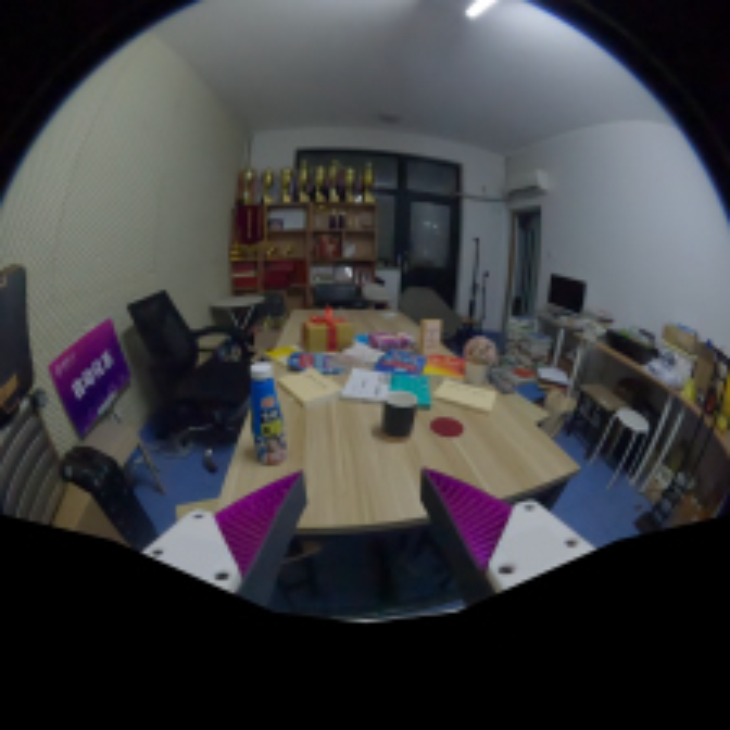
Which is further off, the spot at pixel (213, 213) or the spot at pixel (493, 268)? -> the spot at pixel (493, 268)
Where in the image do you see the large wooden table, and how far from the camera (in meters)? -> (366, 457), 0.6 m
Find a shelf and give the pixel. -> (304, 236)
What depth does the camera see the spot at pixel (428, 128) at? A rough figure will do. -> around 2.7 m
Locate a dark cup and estimate the distance from the camera (meters). -> (399, 418), 0.7 m
